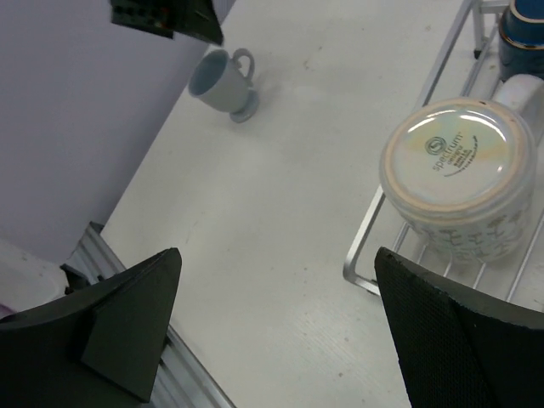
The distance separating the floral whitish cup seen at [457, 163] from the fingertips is 125 mm.
